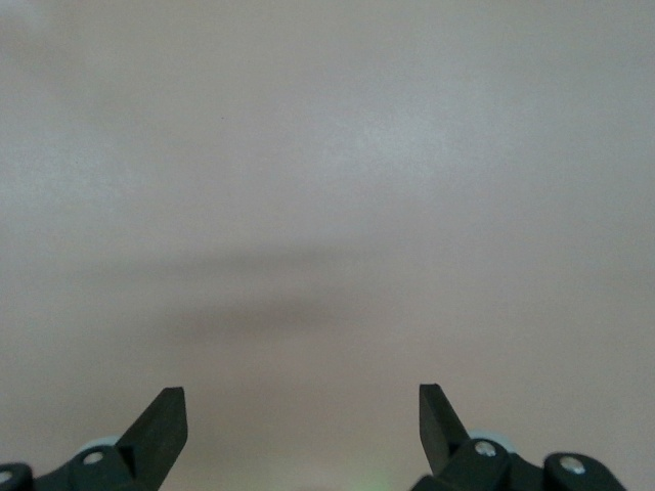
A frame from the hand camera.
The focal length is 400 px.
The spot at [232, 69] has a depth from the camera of 58.7 cm.
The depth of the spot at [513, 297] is 63.0 cm.
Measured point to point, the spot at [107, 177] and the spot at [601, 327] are 82.2 cm apart.
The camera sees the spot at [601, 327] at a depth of 63.4 cm.
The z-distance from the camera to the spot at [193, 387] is 66.8 cm.
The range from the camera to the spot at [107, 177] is 61.6 cm.
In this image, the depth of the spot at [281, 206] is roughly 61.7 cm.
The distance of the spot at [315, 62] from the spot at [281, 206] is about 21.8 cm.
